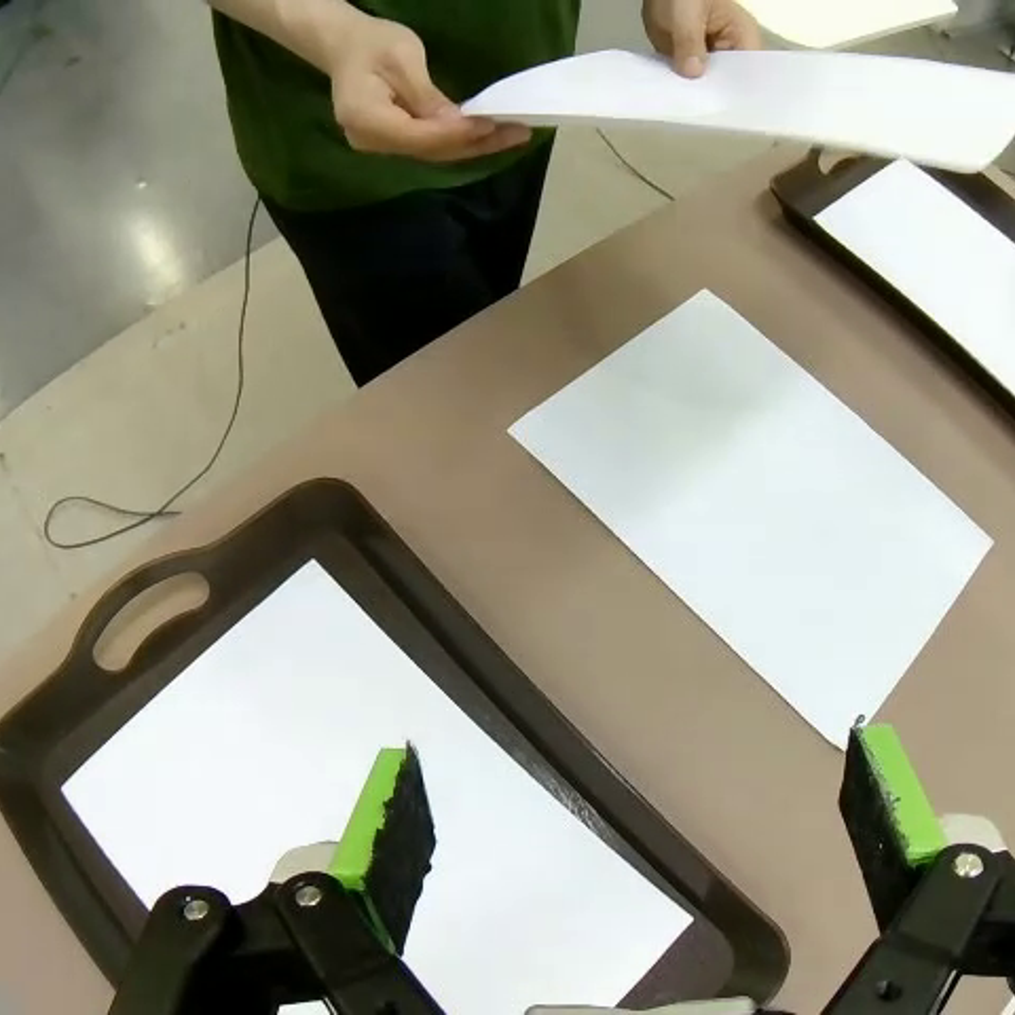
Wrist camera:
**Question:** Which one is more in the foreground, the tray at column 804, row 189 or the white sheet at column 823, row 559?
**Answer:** the white sheet

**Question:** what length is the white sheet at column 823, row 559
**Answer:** ~0.293m

